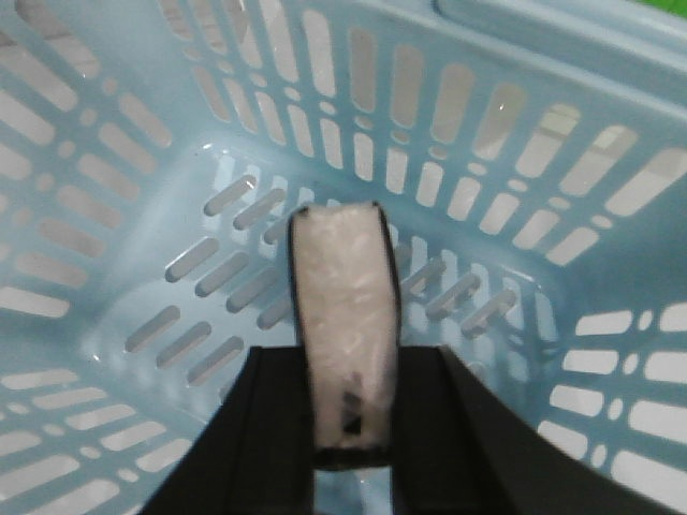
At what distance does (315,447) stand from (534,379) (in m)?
0.23

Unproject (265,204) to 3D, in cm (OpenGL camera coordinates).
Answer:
(-4.7, 2.6, -33.4)

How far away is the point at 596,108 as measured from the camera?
6.78 inches

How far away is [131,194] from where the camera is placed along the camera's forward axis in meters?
0.31

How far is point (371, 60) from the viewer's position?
0.20 metres

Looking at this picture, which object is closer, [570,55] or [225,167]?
[570,55]

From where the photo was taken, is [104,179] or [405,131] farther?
[104,179]

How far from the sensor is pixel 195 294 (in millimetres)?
319

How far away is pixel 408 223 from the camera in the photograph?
1.052ft

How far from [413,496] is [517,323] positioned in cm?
24.9

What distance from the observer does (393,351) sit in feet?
0.33

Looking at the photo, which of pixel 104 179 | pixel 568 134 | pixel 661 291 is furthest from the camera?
pixel 104 179

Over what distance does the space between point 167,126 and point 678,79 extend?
255 millimetres

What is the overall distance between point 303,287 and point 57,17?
0.19 metres

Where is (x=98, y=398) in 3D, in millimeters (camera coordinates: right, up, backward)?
(-124, -79, -274)

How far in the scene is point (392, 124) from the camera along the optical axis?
23.9 centimetres

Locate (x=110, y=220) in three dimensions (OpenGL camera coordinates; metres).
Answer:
(-0.131, 0.014, -0.304)

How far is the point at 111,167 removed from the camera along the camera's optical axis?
0.29 metres

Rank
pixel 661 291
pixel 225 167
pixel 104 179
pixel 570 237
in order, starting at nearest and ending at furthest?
pixel 661 291
pixel 570 237
pixel 104 179
pixel 225 167

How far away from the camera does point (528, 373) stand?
0.971ft

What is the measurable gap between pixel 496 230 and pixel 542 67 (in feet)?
0.43

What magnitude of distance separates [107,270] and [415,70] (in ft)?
0.72

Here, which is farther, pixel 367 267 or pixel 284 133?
pixel 284 133
